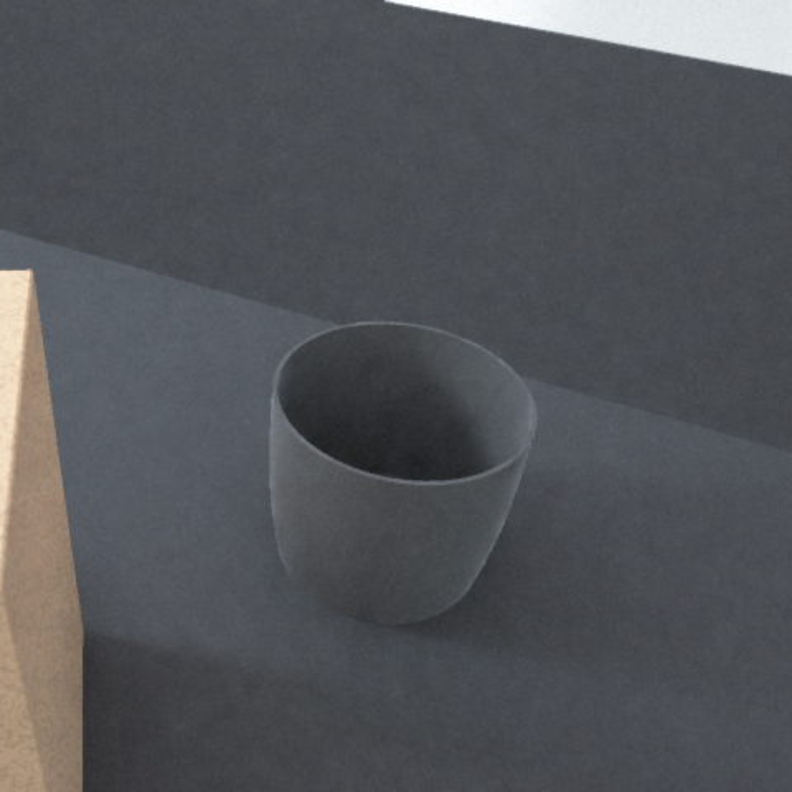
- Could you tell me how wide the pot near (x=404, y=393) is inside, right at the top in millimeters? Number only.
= 123
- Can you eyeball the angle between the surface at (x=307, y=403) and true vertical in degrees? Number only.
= 2
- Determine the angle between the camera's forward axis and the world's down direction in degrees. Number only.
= 53
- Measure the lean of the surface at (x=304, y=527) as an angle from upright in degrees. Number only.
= 3
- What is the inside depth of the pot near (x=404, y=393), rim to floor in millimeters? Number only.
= 101
